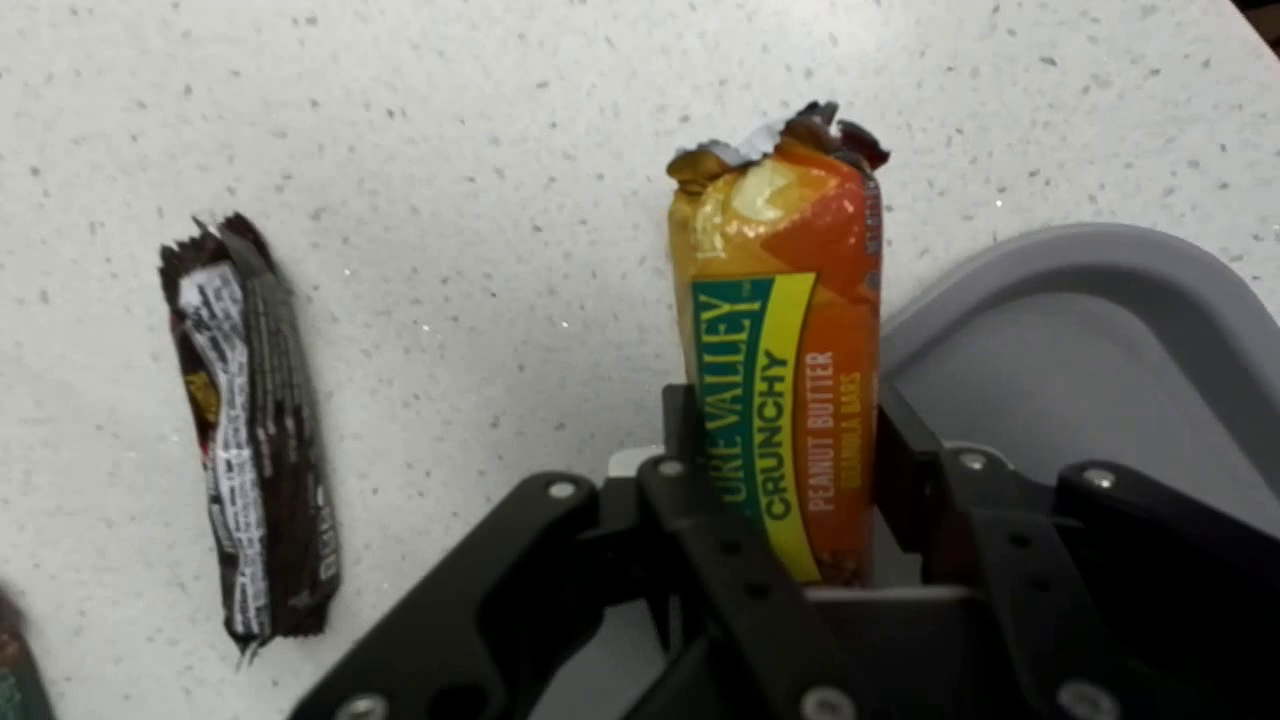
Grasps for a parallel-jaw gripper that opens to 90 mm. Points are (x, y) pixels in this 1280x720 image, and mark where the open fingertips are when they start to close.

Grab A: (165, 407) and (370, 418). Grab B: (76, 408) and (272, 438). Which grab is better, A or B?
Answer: A

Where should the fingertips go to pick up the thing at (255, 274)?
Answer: [[189, 439], [351, 442]]

